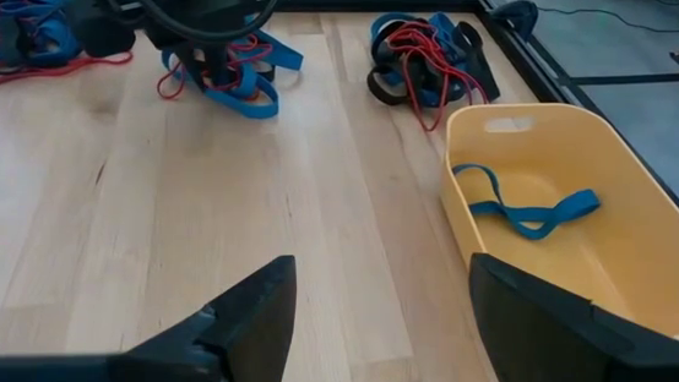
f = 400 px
lateral gap from the jaws to the yellow basket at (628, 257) = Right 21.9 cm
remaining stroke from the jaw tips to the yellow basket = 18.6 cm
